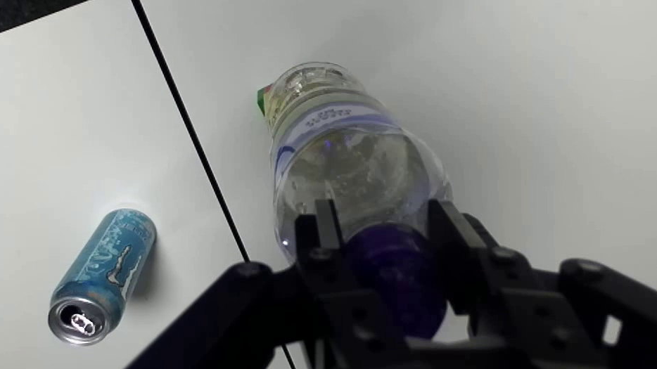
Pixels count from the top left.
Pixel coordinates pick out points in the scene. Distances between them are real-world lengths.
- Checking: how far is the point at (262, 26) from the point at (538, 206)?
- 40.1 centimeters or so.
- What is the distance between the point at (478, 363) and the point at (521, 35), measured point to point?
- Close to 50.7 centimeters.
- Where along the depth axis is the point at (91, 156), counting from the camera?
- Maybe 52.3 centimeters.
